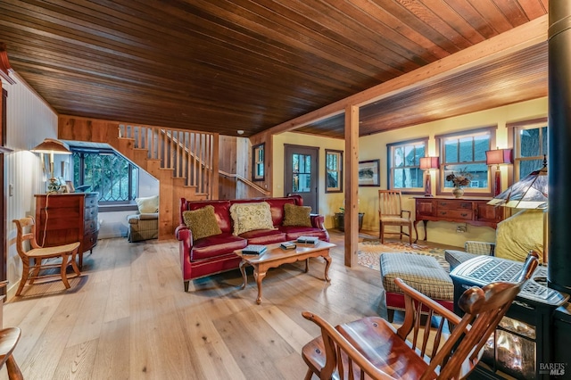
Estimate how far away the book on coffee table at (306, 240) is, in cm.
291.8
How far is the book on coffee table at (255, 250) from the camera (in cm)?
256.6
